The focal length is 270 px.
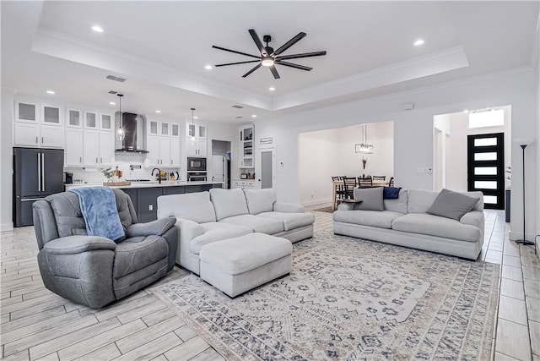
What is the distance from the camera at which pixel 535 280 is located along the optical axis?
114 inches

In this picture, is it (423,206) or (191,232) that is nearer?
(191,232)

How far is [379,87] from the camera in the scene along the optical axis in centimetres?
530

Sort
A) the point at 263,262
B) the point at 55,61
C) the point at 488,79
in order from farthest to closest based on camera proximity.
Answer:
the point at 488,79 → the point at 55,61 → the point at 263,262

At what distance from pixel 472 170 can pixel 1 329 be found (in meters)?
10.7

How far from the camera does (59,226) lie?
2551 mm

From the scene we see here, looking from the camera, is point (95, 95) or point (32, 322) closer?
point (32, 322)

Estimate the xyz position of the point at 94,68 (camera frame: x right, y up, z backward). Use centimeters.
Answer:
(-278, 177, -421)

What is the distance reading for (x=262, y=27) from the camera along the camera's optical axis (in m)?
3.63

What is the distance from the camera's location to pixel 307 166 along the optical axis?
29.3 ft

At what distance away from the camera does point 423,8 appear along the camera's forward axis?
3.20m

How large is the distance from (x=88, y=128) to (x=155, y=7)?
478 cm

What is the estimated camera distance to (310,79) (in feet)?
18.9

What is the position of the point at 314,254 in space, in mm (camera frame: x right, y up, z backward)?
(644, -1068, -3861)

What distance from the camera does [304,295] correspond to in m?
2.58

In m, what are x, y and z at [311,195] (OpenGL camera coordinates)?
(1.44, -0.52, -9.16)

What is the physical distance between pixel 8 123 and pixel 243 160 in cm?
604

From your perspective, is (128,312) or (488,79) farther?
(488,79)

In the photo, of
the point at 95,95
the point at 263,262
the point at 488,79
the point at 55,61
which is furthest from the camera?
the point at 95,95

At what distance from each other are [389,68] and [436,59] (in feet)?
2.55

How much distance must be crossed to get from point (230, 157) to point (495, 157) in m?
8.39

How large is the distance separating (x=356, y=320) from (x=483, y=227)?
2868 mm

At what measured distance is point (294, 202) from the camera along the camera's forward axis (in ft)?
26.0
